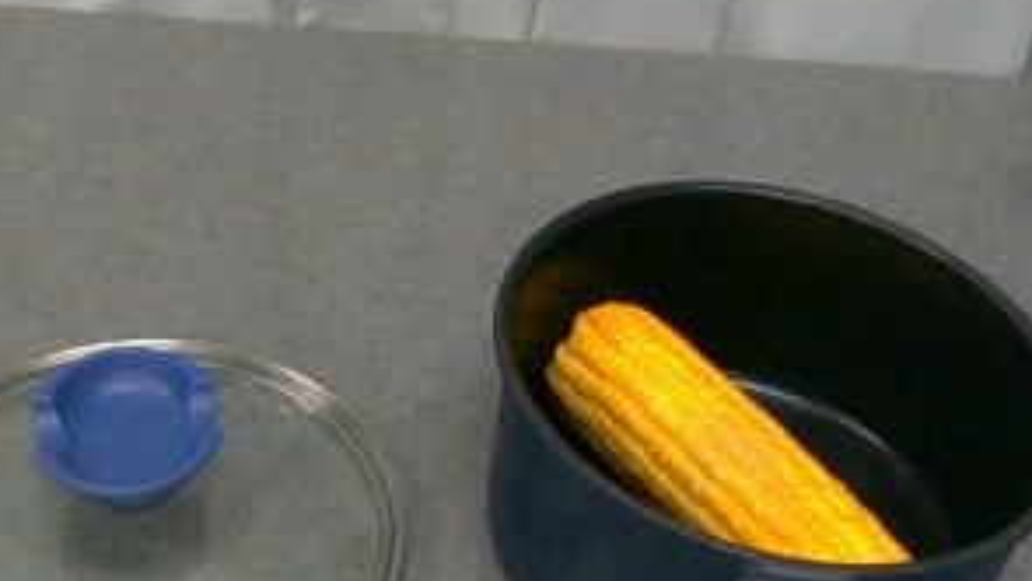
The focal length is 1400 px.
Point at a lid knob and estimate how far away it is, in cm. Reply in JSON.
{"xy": [131, 414], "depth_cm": 42.2}
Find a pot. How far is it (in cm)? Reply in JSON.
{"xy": [893, 362], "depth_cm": 47.1}
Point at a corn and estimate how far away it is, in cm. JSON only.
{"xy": [652, 400], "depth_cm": 43.1}
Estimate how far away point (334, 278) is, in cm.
56.5
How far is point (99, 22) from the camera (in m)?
0.732
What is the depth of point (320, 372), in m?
0.516
